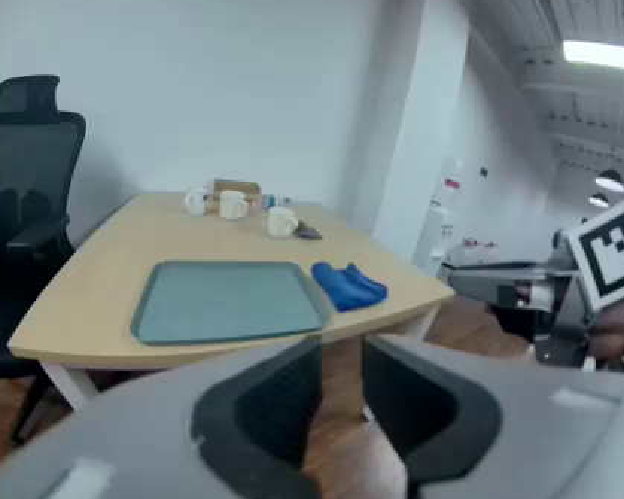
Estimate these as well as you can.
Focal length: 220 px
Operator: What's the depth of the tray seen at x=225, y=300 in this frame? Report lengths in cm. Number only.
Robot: 41.8
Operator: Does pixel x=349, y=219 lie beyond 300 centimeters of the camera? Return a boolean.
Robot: False
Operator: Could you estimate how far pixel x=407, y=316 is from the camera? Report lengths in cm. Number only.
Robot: 52.1
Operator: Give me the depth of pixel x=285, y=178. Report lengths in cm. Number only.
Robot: 124.0
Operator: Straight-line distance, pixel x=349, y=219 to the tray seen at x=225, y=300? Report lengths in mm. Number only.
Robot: 1239
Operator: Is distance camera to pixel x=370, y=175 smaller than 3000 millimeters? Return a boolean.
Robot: True
